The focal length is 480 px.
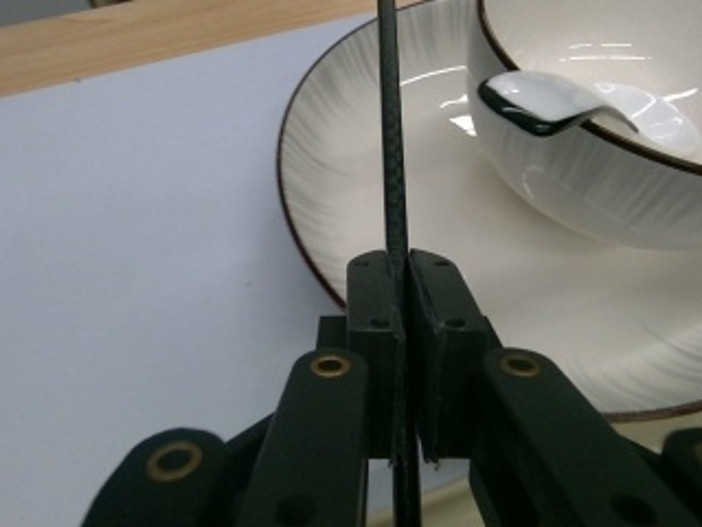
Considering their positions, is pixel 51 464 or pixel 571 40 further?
pixel 571 40

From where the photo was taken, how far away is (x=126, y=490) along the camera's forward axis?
5.1 cm

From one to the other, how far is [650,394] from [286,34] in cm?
22.3

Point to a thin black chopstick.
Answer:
[389,132]

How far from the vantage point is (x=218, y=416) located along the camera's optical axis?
0.147m

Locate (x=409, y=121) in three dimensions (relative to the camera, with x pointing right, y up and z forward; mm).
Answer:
(24, 58, 194)

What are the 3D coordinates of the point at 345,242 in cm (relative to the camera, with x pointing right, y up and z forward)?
(-0.2, 0.7, 16.4)

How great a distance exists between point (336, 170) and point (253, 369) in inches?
3.09

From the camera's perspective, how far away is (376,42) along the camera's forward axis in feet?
0.644

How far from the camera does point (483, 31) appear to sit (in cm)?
12.3

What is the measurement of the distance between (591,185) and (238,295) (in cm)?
11.6

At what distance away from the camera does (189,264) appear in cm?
17.5

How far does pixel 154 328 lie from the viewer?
0.162 meters

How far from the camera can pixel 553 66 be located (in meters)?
0.164

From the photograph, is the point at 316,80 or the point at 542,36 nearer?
the point at 542,36

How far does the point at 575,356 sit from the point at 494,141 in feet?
0.229

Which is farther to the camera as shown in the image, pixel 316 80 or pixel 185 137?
pixel 185 137

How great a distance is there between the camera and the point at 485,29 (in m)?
0.123

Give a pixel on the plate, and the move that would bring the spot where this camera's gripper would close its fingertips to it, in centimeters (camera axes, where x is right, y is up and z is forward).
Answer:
(345, 165), offset (-1.2, 4.4, 6.9)
